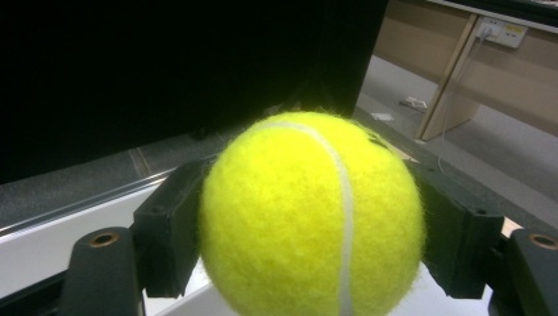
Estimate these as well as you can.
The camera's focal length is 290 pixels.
(1) Depth of the point at [142, 262] from the viewer? Use cm. Number only.
Solution: 6.6
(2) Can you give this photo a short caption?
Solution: Tennis ball held in a gripper
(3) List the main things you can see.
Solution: Tennis ball, black gripper jaws, white surface, wall outlet with plug, cable, floor
(4) Of the point at [345, 79] and the ball near [309, 217], which one is farther from the camera?
Solution: point at [345, 79]
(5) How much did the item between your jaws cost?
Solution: Can't tell from a photo
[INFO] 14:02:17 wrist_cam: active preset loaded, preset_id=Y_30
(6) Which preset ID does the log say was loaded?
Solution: The log says the loaded preset ID was Y_30.
